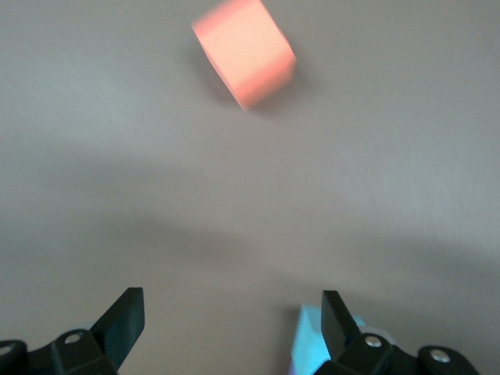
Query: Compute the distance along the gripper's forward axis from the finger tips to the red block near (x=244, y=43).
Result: Approximately 0.097 metres
